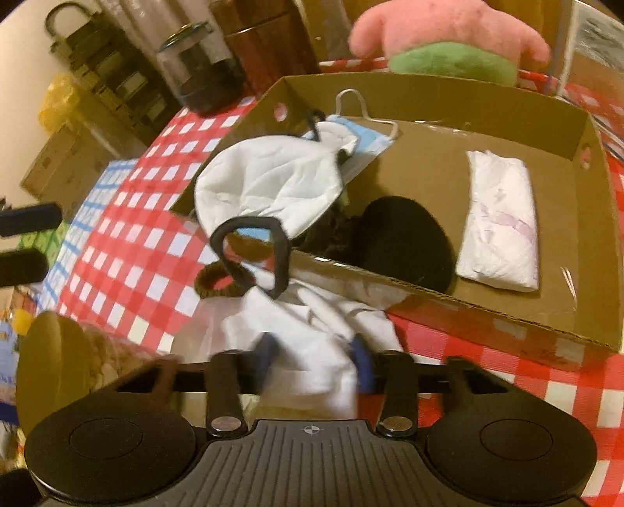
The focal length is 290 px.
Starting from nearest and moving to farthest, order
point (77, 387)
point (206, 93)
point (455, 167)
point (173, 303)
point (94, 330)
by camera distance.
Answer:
point (77, 387) → point (94, 330) → point (455, 167) → point (173, 303) → point (206, 93)

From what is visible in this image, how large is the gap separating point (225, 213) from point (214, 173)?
36mm

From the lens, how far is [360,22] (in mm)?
248

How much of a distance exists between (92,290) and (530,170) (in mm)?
547

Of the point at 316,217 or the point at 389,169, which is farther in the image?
the point at 389,169

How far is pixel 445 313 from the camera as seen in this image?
143 mm

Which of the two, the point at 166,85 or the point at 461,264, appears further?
the point at 166,85

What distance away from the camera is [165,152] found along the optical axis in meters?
0.430

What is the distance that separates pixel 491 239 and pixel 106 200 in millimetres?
1410

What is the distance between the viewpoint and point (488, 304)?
173 millimetres

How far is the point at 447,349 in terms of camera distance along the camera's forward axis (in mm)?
172

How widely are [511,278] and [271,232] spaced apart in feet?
0.511

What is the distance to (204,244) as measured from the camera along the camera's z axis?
295 mm

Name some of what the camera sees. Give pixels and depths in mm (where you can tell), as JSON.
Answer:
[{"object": "folded white packet", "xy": [499, 222], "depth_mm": 172}, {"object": "red checked tablecloth", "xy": [129, 238], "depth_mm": 351}, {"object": "white mask", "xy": [269, 183], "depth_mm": 188}, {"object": "cardboard tray", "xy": [507, 312]}, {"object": "crumpled white cloth", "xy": [312, 335]}, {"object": "blue mask", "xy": [367, 144], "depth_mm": 274}]

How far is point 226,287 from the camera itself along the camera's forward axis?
249mm

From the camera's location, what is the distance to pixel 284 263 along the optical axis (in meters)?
0.165

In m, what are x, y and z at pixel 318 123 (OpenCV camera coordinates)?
(0.007, -0.137, 0.251)

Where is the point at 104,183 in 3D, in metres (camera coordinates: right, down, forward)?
(-1.061, -0.441, 1.174)
